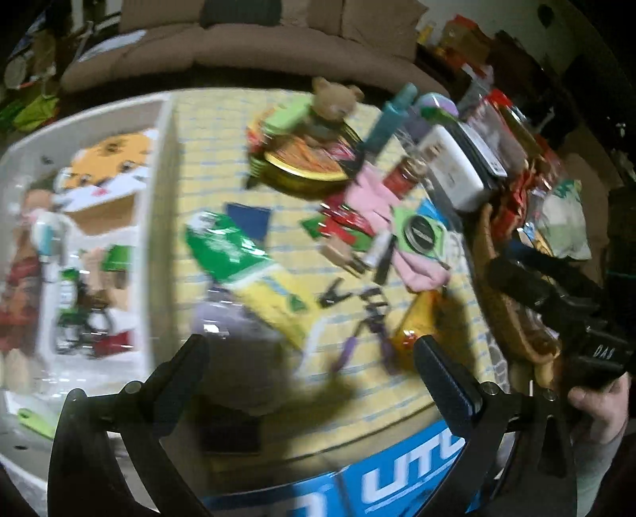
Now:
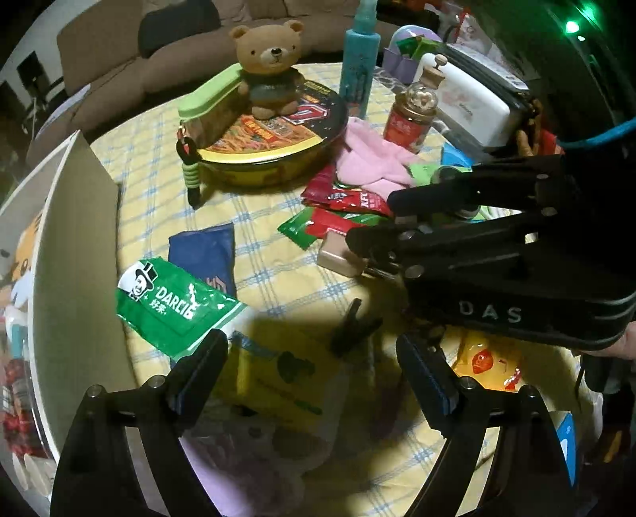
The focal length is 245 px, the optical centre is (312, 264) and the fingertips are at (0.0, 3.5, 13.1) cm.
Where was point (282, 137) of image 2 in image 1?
[320, 164]
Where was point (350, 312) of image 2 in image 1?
[333, 285]
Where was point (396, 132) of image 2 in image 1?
[392, 181]
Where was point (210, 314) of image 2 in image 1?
[251, 261]
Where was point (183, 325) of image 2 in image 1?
[231, 262]
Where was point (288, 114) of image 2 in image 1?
[327, 148]
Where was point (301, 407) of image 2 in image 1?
[297, 330]
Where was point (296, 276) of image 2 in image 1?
[305, 255]
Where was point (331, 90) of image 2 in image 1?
[360, 140]
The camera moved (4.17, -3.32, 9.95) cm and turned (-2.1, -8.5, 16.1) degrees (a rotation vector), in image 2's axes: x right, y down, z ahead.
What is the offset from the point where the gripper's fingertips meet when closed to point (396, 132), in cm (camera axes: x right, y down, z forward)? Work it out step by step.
Same point in image 1: (392, 181)
Lens distortion: too large to triangulate
Estimated depth ~ 23.2 cm
Right of the camera ~ 9.3 cm
Down from the camera ~ -14.6 cm
Offset = (right, down, depth) - fingertips = (9.3, -14.6, 23.2) - (0.0, 3.5, 13.1) = (9.3, -18.1, 10.1) cm
If I closed now, would that point be between the fingertips? no
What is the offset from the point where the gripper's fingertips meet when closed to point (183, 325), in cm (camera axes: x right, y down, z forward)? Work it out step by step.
Same point in image 1: (231, 262)
Lens distortion: too large to triangulate
Estimated depth ~ 14.1 cm
Right of the camera ~ -8.4 cm
Down from the camera ~ 4.0 cm
Offset = (right, down, depth) - fingertips = (-8.4, 4.0, 14.1) - (0.0, 3.5, 13.1) = (-8.4, 0.5, 1.0) cm
If I closed now, would that point be between the fingertips? no
